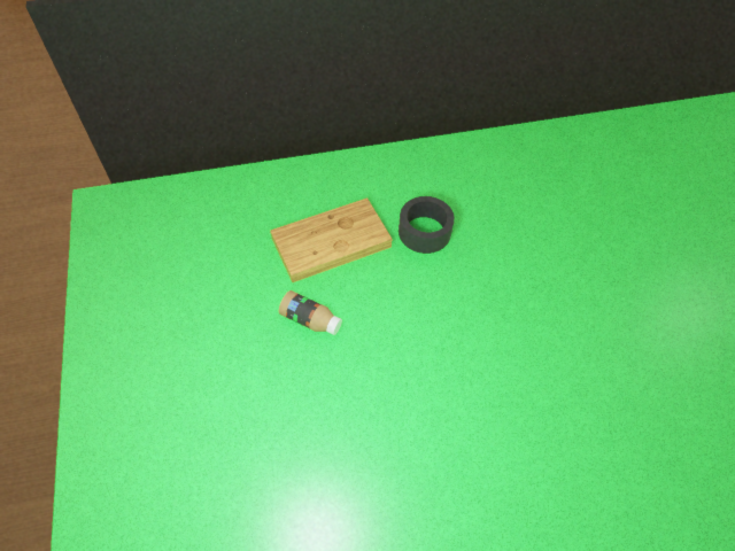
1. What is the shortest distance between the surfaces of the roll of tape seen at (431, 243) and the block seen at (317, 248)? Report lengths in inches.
1 inch
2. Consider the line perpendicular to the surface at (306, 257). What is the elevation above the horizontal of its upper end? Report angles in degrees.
90 deg
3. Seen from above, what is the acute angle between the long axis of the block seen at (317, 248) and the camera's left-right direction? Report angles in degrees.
25 deg
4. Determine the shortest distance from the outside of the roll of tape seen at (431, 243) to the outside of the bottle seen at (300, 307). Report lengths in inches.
8 inches
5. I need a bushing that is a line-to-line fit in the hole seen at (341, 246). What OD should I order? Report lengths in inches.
1 inch
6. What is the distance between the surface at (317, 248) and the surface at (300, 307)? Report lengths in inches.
6 inches
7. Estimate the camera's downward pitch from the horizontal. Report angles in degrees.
56 deg
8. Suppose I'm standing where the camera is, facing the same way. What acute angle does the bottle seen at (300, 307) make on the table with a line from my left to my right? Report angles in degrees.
28 deg
